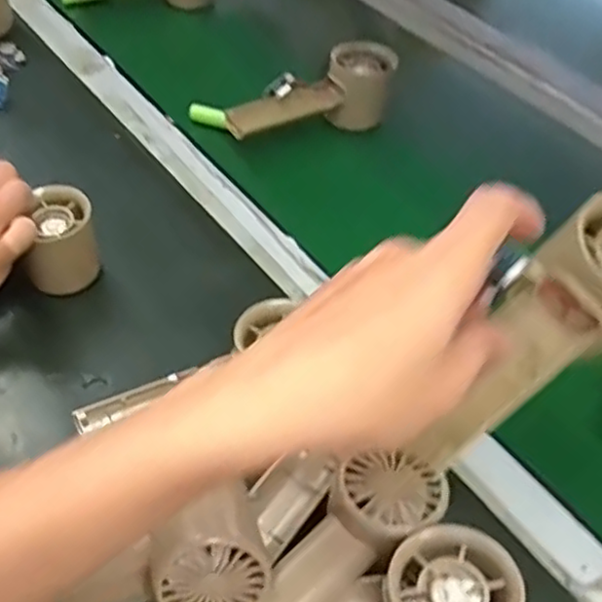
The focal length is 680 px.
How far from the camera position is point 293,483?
38.6 centimetres

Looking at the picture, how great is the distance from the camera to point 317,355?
23.1 centimetres

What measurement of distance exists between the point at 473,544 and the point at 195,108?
0.47 meters

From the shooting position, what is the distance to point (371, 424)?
0.756 feet

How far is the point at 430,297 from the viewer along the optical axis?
9.52 inches

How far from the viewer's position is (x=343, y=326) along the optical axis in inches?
9.36

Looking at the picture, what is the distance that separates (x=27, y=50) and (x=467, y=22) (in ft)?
1.64

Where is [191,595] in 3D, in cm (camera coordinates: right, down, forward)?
(-4.9, 13.4, 29.0)

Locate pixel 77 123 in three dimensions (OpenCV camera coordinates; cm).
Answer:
(-20.8, -16.3, 62.6)

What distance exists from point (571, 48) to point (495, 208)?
1027 millimetres

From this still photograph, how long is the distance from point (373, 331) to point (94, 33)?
71.1cm

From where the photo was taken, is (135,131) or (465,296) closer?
(465,296)

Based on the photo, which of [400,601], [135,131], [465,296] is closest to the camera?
[465,296]

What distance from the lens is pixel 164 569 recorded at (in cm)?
28.3

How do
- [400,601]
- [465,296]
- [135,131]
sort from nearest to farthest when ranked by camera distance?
[465,296], [400,601], [135,131]

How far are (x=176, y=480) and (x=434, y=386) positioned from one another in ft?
0.31

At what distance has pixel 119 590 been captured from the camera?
305mm

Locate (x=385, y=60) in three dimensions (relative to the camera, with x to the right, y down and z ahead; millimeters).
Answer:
(67, -206, 656)

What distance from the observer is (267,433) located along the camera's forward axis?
0.21m

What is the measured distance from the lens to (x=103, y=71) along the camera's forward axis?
0.67m

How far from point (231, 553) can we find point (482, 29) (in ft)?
2.42
